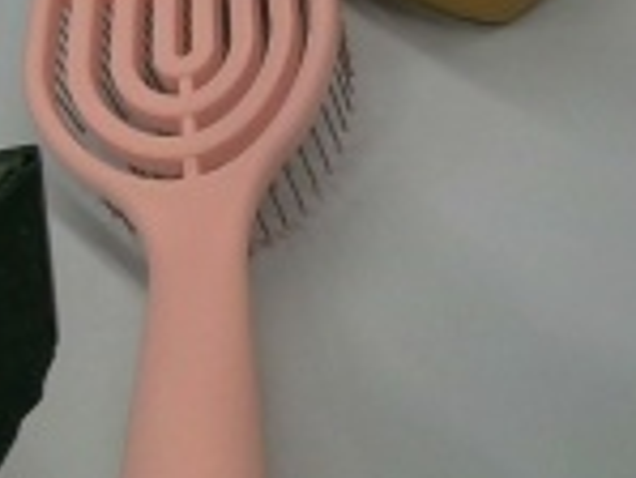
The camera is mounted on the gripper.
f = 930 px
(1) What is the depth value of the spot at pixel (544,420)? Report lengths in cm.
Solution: 18.3 centimeters
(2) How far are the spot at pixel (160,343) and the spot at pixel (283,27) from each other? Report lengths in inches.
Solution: 2.8 inches
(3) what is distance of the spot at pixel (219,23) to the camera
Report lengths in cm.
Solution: 20.6 centimeters
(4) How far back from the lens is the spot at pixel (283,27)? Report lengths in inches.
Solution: 7.7 inches
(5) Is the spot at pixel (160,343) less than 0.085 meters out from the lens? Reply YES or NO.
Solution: NO
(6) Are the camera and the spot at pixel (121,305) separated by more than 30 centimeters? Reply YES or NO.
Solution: NO
